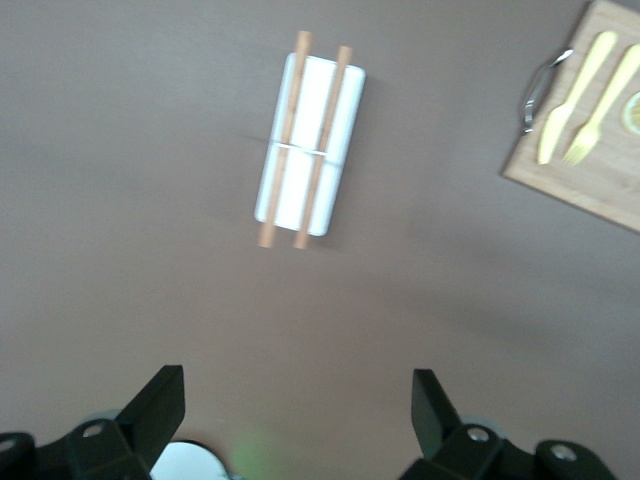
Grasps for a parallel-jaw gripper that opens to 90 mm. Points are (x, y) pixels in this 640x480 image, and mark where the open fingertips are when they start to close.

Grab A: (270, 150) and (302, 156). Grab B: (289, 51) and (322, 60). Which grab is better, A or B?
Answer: A

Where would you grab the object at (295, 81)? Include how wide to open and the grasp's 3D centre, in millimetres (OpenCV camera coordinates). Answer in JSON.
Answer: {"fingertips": [[272, 142], [303, 149]], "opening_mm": 37, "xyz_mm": [-42, -116, 458]}

